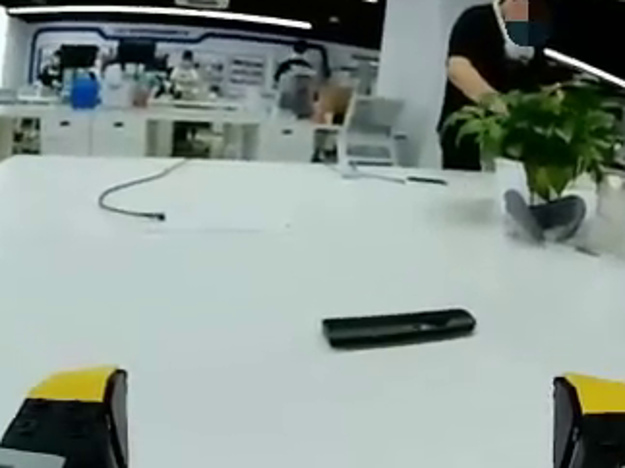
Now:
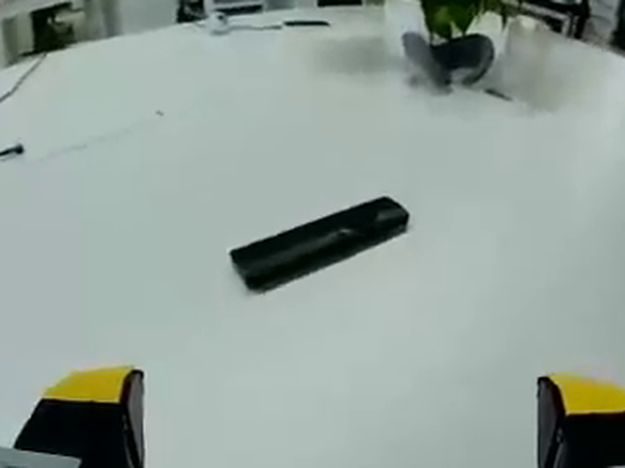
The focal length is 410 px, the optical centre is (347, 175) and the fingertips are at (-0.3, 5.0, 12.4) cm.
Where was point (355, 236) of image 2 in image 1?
[429, 330]
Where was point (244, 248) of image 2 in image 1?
[336, 319]
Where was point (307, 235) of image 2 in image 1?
[390, 321]
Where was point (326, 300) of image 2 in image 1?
[392, 369]
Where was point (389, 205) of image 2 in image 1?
[462, 315]
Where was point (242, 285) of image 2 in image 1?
[326, 345]
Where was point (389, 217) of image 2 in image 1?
[460, 322]
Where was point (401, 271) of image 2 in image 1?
[464, 364]
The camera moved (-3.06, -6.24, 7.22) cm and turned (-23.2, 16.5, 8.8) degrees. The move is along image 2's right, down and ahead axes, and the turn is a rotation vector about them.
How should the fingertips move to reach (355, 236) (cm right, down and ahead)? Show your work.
Match in image 1: (429, 330)
Lens distortion: too large to triangulate
Estimated depth ≈ 32.0 cm
Right of the camera = (x - centre x) * depth / focal length = (355 - 347) * 32.0 / 410 = 0.6 cm
Down from the camera = (y - centre y) * depth / focal length = (236 - 175) * 32.0 / 410 = 4.8 cm
From the fingertips = (right, down, depth) - fingertips = (0.6, 4.8, 32.0) - (-0.3, 5.0, 12.4) = (0.9, -0.2, 19.6) cm
Between the fingers? no
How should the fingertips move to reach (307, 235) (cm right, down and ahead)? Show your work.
Match in image 1: (390, 321)
Lens distortion: too large to triangulate
Estimated depth ≈ 31.4 cm
Right of the camera = (x - centre x) * depth / focal length = (307 - 347) * 31.4 / 410 = -3.1 cm
Down from the camera = (y - centre y) * depth / focal length = (235 - 175) * 31.4 / 410 = 4.6 cm
From the fingertips = (right, down, depth) - fingertips = (-3.1, 4.6, 31.4) - (-0.3, 5.0, 12.4) = (-2.8, -0.4, 19.0) cm
Between the fingers? no
